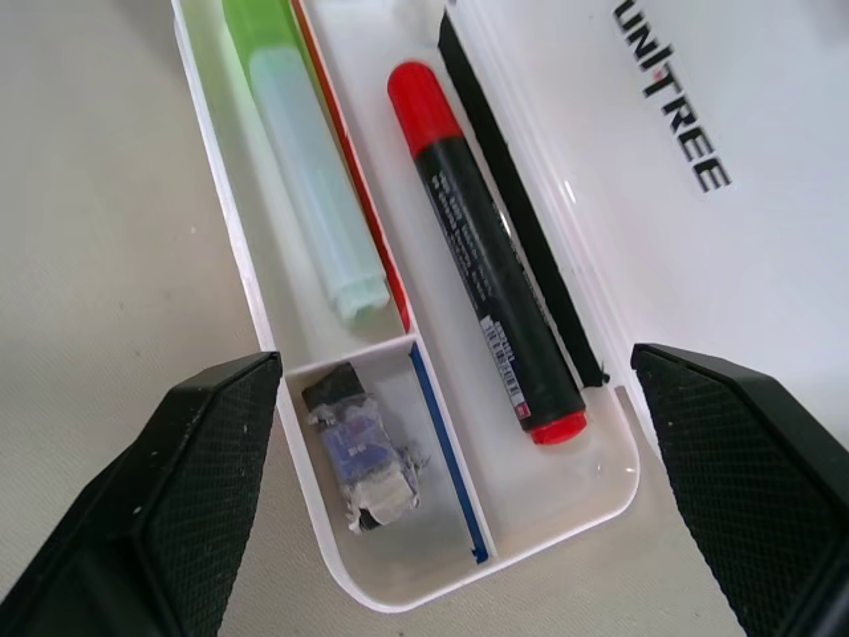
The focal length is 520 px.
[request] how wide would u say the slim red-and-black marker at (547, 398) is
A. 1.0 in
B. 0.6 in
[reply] B
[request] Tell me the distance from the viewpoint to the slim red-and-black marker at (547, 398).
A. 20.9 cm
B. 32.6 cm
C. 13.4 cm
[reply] C
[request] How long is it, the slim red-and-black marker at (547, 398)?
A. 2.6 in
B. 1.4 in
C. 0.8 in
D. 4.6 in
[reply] D
